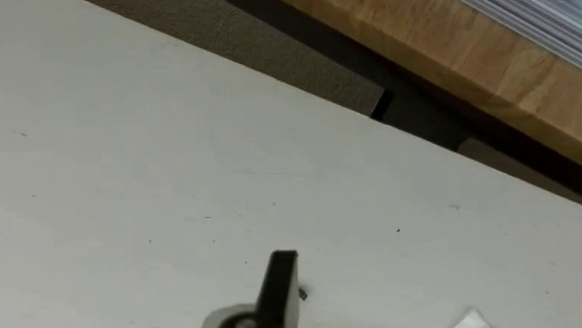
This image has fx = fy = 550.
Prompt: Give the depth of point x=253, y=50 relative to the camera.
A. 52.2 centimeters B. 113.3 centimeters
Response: B. 113.3 centimeters

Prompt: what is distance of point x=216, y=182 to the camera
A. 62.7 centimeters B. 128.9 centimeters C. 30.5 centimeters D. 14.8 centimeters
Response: C. 30.5 centimeters

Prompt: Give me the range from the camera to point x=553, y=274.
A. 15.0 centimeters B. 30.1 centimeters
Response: B. 30.1 centimeters

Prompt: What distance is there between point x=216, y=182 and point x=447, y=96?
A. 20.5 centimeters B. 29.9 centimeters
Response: A. 20.5 centimeters

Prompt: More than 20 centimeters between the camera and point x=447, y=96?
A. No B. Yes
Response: B. Yes

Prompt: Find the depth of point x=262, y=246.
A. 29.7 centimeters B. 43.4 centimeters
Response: A. 29.7 centimeters

